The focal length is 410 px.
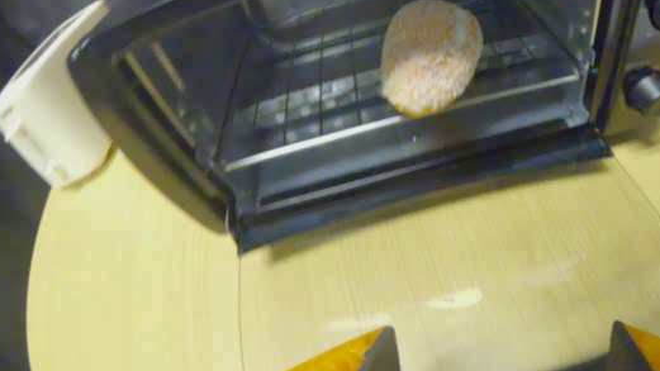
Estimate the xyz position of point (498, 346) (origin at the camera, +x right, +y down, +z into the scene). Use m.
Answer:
(0.093, 0.114, 0.219)

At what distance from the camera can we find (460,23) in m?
0.221

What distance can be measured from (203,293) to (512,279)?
0.237 m

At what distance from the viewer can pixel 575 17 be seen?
209 millimetres

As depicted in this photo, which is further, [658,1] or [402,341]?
[402,341]

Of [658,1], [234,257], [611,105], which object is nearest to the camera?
[658,1]

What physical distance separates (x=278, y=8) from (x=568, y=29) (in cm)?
27.8

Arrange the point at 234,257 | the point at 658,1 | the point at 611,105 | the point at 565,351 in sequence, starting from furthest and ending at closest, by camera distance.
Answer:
the point at 234,257, the point at 611,105, the point at 565,351, the point at 658,1

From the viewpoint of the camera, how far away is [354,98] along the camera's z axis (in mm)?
312

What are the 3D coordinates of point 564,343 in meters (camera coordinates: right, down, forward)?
(0.130, 0.113, 0.203)

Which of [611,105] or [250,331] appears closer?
[611,105]

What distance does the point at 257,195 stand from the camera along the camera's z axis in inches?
11.57

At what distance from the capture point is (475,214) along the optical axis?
0.929 feet

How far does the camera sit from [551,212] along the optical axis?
261 mm

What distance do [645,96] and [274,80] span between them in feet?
0.972

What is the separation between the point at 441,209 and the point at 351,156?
3.13 inches

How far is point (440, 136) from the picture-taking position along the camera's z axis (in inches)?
11.15

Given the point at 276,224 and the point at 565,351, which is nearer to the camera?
the point at 565,351

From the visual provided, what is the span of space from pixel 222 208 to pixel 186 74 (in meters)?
0.100

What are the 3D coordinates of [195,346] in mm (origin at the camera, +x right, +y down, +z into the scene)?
(-118, 135, 291)

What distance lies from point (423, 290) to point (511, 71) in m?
0.199

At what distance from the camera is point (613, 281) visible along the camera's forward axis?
0.212m

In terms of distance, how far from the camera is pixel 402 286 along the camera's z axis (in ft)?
0.885
